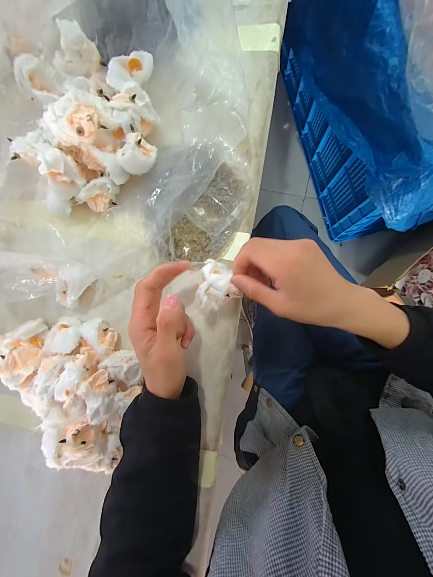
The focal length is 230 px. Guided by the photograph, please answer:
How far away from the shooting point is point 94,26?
0.33m

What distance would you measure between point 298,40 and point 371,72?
0.43 meters

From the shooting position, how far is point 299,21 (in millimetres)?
759

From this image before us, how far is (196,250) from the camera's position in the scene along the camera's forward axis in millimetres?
329

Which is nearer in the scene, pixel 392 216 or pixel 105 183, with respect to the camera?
pixel 105 183

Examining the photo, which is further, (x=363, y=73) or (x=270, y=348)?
(x=363, y=73)

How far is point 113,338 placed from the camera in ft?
1.05

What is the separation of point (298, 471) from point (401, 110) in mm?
720

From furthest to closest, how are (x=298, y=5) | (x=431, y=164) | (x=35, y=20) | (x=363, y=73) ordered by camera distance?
(x=298, y=5) → (x=363, y=73) → (x=431, y=164) → (x=35, y=20)

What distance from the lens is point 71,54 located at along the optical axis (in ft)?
1.01

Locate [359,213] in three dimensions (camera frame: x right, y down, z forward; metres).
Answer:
(0.480, -0.254, 0.763)

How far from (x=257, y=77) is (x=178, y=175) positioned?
0.21m

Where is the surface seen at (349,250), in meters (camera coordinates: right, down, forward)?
(0.577, -0.163, 0.983)

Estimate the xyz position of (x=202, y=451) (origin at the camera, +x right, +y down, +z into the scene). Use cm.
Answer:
(-2.0, 22.3, 31.1)

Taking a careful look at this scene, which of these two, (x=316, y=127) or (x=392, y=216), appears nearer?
(x=392, y=216)

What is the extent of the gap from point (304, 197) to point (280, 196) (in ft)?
0.35

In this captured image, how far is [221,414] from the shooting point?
312 millimetres

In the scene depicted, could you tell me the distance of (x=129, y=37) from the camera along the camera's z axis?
0.32m

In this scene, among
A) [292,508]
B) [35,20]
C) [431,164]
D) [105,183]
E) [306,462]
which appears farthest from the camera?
[431,164]

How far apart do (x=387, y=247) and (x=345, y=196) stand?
331 millimetres

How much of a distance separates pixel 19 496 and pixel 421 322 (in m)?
0.58

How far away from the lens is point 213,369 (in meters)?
0.31

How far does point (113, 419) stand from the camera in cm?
29.4
